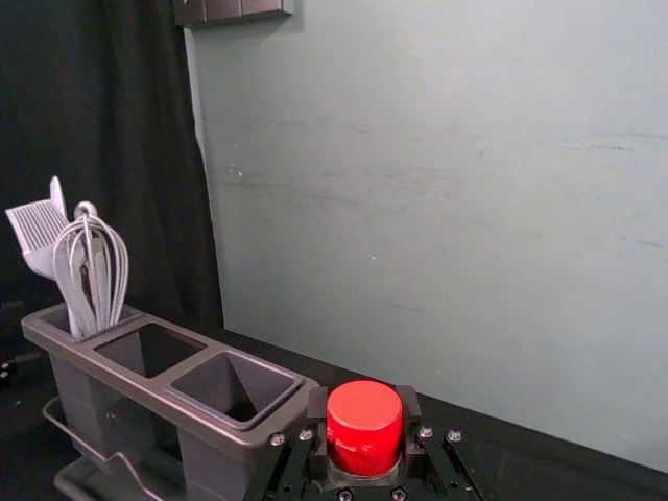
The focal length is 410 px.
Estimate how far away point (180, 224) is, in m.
0.93
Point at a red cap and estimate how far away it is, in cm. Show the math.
Location: (364, 428)
Endpoints: (365, 380), (365, 477)
Span in the image = 477 − 380 = 97 px
True span ≈ 3.1 cm
Distance from the camera = focal length × true span / span in the image = 410 × 3.1 / 97 = 13.1 cm
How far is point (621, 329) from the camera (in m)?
0.62
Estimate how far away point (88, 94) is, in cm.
76.5
